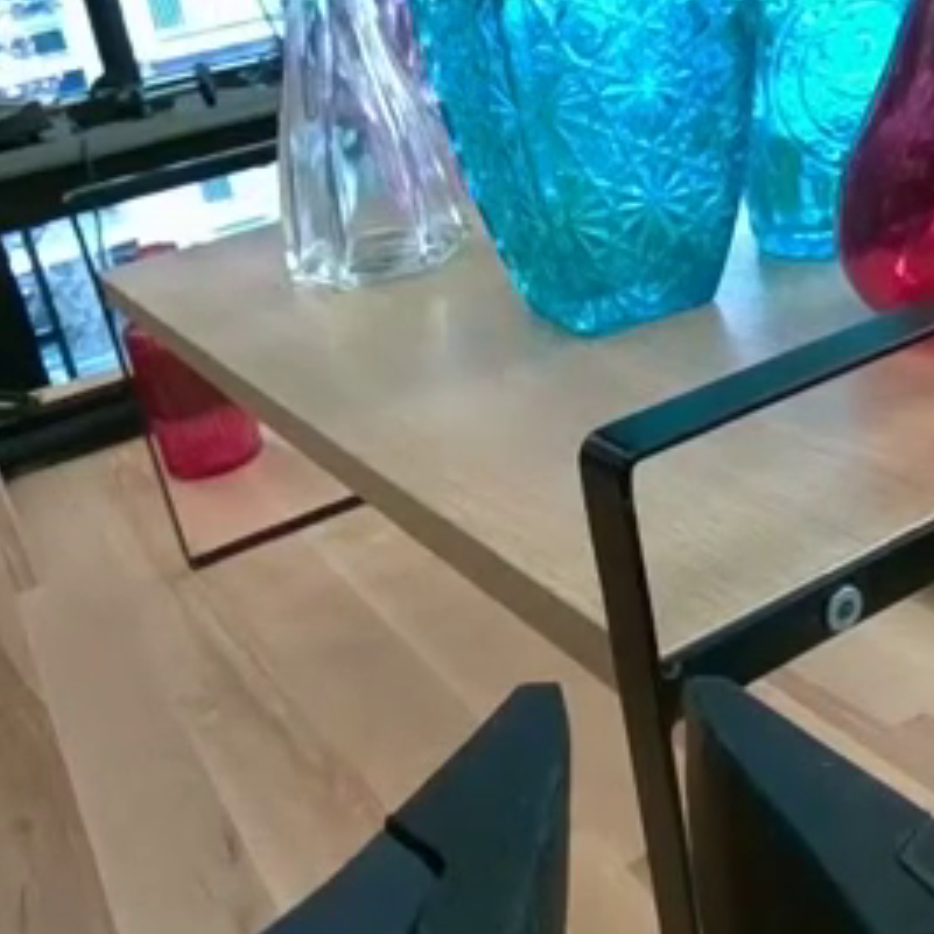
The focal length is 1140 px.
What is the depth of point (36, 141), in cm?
106.6
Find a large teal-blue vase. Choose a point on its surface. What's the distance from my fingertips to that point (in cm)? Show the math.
Where the fingertips would meet: pixel (630, 726), depth ≈ 10.9 cm
Large teal-blue vase: pixel (585, 5), depth ≈ 25.6 cm
Ahead = object depth - fingertip depth = 25.6 - 10.9 = 14.7 cm
Right of the fingertips ≈ 0.4 cm
Down from the fingertips ≈ -13.8 cm
Total distance = sqrt(ahead^2 + right^2 + down^2) = sqrt(14.7^2 + 0.4^2 + (-13.8)^2) = 20.2 cm
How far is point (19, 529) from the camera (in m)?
0.63
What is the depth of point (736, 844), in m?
0.09
